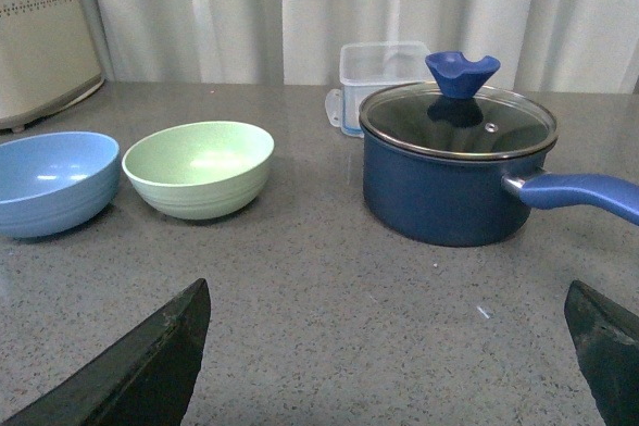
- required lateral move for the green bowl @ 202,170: left
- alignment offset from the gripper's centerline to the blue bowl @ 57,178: 0.298 m left; 0.133 m down
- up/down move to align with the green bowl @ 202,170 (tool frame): 0.136 m down
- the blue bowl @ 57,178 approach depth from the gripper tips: 0.305 m
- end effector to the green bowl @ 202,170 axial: 0.331 m
